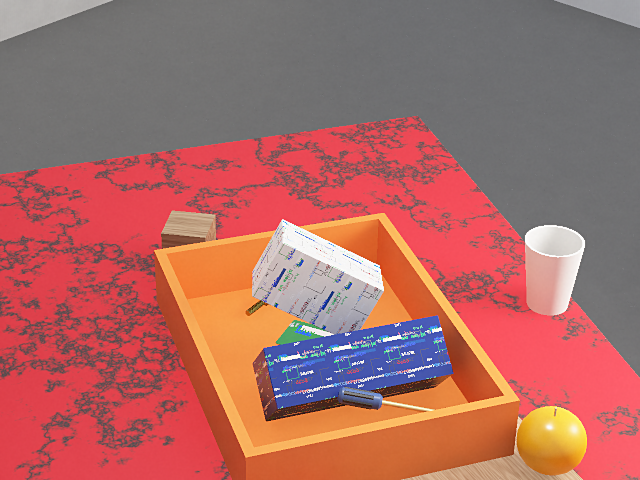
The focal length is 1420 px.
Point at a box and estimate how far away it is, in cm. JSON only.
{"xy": [316, 280], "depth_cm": 157.7}
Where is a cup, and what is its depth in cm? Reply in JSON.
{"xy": [551, 267], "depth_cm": 170.7}
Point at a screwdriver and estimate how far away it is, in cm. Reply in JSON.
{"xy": [370, 400], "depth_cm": 150.8}
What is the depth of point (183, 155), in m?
2.09
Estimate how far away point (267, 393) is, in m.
1.54
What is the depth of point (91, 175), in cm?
203.1
